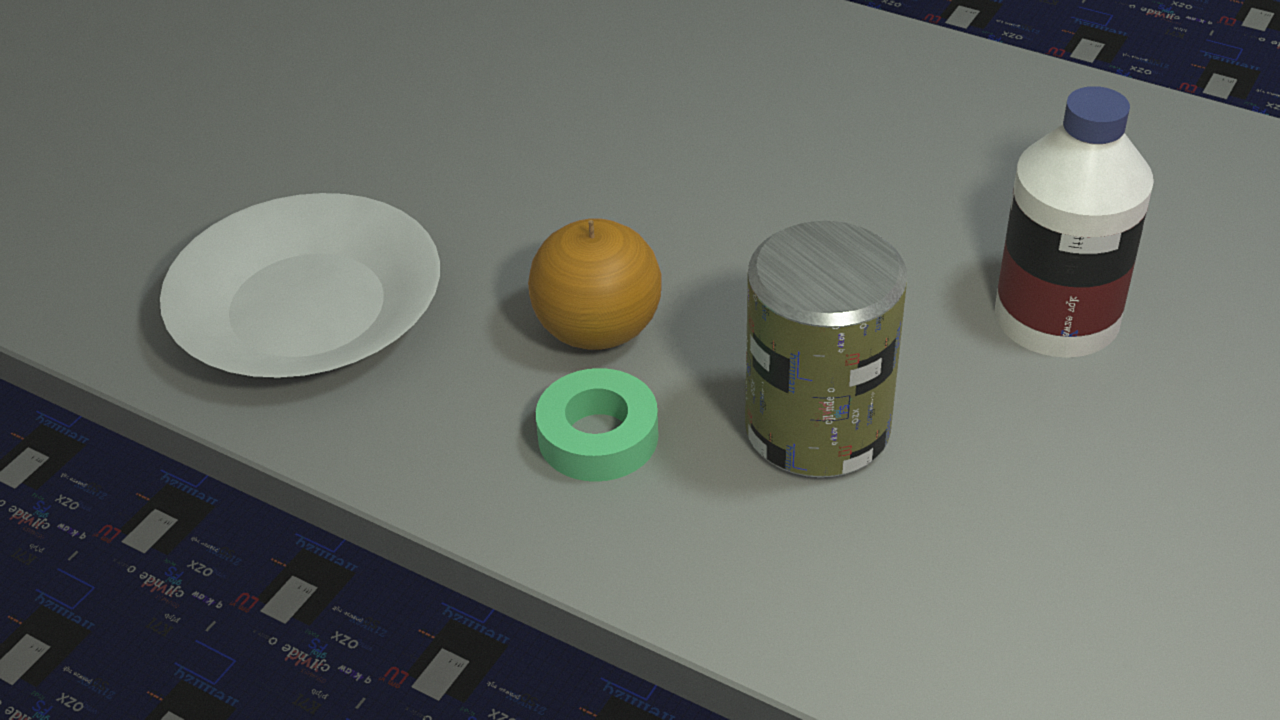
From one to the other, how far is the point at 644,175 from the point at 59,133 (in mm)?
377

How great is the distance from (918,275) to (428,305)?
0.273 meters

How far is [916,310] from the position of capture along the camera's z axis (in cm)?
90.9

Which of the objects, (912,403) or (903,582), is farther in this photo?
(912,403)

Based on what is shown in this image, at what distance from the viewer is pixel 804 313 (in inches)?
29.51

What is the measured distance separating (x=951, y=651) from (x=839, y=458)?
0.371ft

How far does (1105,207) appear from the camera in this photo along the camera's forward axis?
0.812 metres

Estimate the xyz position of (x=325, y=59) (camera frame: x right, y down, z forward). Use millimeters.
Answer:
(-210, -200, 1105)

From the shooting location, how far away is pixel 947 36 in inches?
43.38

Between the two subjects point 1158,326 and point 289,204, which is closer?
point 1158,326

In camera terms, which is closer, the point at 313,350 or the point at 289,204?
the point at 313,350

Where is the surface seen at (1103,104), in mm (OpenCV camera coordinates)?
(226, -124, 807)

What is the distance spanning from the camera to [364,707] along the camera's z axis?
167.9 cm

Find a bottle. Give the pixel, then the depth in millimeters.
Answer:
(1074, 230), 821 millimeters

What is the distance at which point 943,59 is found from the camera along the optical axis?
1083 millimetres

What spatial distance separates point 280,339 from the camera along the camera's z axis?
0.903 meters

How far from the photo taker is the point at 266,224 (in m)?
0.956

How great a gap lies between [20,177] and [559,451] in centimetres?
42.8
